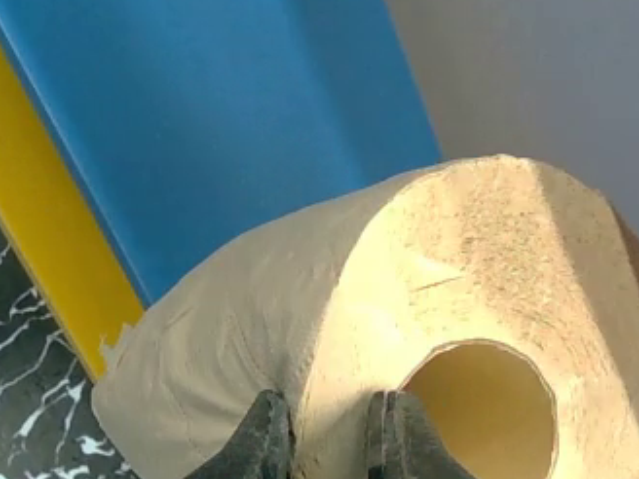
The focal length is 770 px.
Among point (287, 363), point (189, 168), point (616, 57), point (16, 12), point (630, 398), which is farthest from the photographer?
point (616, 57)

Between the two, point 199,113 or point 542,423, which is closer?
point 542,423

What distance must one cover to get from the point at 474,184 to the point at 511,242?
0.047 ft

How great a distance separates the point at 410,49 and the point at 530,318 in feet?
1.214

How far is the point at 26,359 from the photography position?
0.445 m

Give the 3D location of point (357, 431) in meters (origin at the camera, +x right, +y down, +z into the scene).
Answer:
(0.007, 0.035, 0.136)

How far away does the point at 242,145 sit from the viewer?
0.373 metres

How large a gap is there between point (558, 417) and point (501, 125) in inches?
13.44

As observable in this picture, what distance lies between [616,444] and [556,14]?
31.3 cm

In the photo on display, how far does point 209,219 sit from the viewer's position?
0.359 m

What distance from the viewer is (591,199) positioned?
0.520ft

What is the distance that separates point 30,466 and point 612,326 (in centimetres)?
37.9

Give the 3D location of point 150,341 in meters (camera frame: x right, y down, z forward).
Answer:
(-0.041, 0.025, 0.188)

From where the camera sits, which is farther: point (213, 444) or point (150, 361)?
point (150, 361)

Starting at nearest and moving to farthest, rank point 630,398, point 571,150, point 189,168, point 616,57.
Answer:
1. point 630,398
2. point 189,168
3. point 616,57
4. point 571,150

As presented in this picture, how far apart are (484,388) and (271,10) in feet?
0.906

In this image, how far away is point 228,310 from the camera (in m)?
0.159

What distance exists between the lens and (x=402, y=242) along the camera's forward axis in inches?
5.65

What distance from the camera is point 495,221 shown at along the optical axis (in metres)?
0.152

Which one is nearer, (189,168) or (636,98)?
(189,168)

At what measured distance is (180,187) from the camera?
13.84 inches

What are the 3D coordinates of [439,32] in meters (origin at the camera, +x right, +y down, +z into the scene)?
(0.074, -0.126, 0.478)

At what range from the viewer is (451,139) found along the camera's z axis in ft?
1.654
